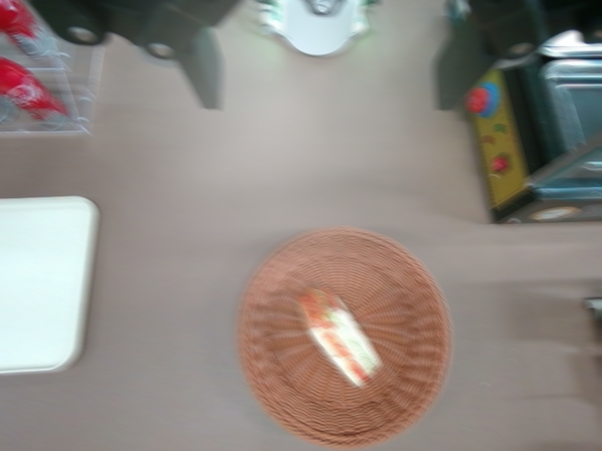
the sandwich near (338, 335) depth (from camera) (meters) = 0.440
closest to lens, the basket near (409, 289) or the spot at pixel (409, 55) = basket near (409, 289)
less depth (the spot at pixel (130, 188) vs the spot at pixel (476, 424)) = spot at pixel (476, 424)
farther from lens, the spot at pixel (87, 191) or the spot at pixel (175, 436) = spot at pixel (87, 191)
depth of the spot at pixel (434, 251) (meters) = 0.601
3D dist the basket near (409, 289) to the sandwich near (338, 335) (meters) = 0.167
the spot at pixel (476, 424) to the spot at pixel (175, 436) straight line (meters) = 0.430
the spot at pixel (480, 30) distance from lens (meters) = 0.112
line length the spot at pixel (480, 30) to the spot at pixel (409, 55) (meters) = 0.688
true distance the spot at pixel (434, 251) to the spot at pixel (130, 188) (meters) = 0.518
